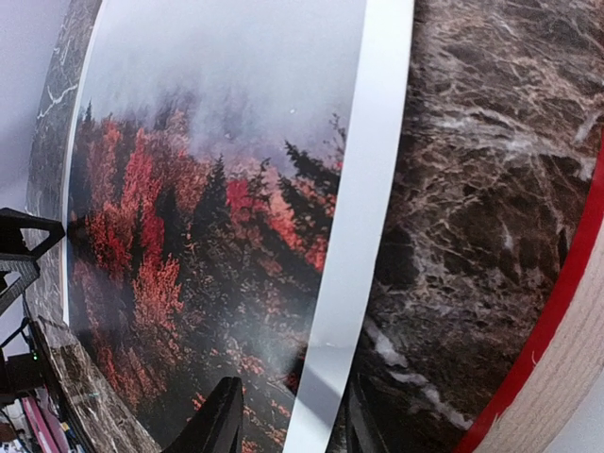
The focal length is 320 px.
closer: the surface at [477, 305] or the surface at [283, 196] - The surface at [477, 305]
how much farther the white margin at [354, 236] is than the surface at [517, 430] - 0.039 meters
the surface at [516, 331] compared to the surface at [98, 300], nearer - The surface at [516, 331]
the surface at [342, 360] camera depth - 0.092 meters
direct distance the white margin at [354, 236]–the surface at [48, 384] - 0.535 meters
